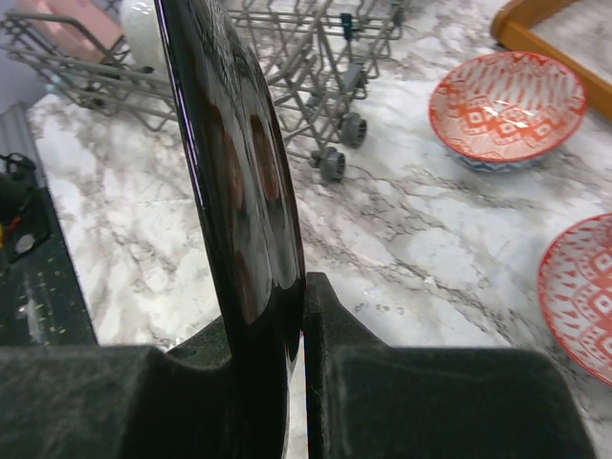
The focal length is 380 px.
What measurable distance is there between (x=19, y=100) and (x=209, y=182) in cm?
89.3

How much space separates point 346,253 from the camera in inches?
14.30

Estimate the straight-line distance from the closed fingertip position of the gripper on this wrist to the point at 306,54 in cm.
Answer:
20.1

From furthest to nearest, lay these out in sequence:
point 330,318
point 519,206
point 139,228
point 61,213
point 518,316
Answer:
point 61,213 > point 139,228 > point 519,206 > point 518,316 > point 330,318

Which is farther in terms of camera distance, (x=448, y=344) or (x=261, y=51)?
(x=261, y=51)

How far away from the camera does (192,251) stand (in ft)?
1.40

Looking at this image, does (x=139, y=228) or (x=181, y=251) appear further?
(x=139, y=228)

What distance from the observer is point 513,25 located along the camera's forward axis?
378 mm

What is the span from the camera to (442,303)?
315 mm

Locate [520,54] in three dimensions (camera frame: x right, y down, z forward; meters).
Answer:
(0.187, -0.155, 0.327)

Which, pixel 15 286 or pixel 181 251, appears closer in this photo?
pixel 181 251

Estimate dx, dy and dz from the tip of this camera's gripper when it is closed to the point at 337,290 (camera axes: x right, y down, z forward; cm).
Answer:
(3.4, 3.6, 20.1)

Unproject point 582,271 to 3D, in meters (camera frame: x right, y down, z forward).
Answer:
(0.202, 0.029, 0.274)

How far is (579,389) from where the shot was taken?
260 millimetres

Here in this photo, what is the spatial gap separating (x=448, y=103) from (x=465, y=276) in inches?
6.42

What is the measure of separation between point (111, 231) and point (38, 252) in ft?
0.41

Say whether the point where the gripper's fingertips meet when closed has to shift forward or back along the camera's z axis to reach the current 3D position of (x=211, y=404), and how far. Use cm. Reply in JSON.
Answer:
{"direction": "back", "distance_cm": 9.7}

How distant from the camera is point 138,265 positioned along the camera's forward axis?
446 mm

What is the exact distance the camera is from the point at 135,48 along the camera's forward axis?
49.9cm

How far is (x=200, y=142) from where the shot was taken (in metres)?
0.06

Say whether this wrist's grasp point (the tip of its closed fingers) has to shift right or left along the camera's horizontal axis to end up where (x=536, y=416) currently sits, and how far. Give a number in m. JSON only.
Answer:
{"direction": "right", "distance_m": 0.026}

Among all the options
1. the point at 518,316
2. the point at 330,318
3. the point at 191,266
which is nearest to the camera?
the point at 330,318

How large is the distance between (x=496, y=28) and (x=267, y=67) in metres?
0.29

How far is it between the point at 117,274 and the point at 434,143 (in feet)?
1.28

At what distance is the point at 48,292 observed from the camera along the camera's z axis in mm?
477

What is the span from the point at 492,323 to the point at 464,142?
17.0 centimetres

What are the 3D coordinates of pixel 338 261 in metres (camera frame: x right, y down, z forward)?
(0.030, 0.029, 0.362)
